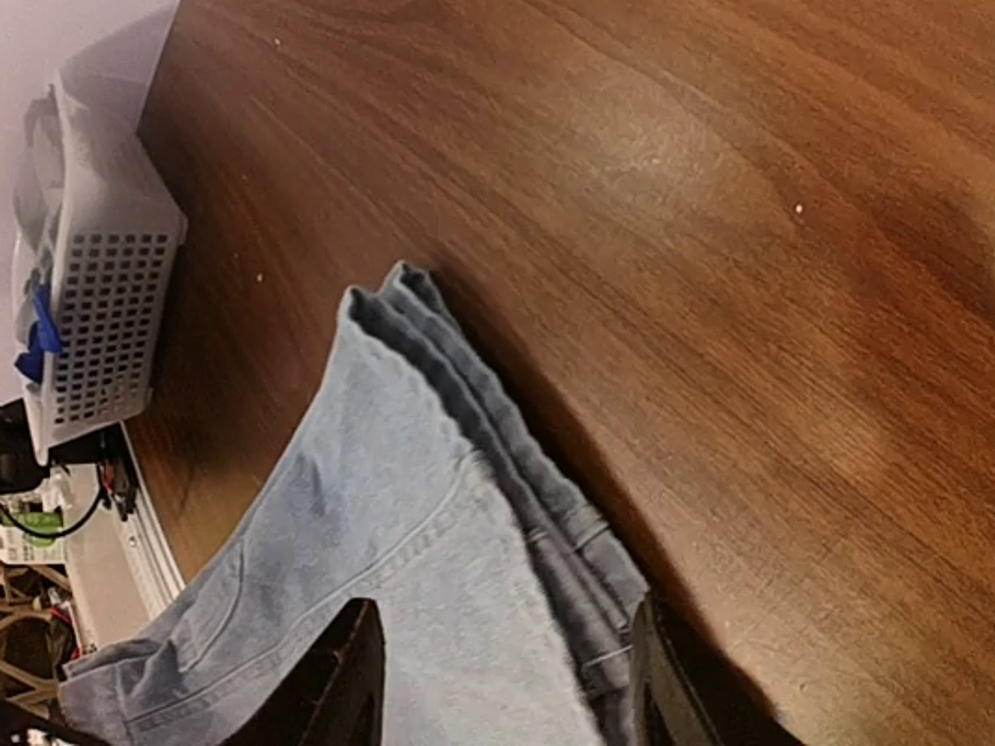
Q1. To push the white basket at (103, 227) out of the shot without it ever being centred, should the camera turn right or left? Return JSON.
A1. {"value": "right"}

Q2. Would a small pan to the right move the white basket at (103, 227) closer to the edge of the picture? Return JSON.
A2. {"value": "yes"}

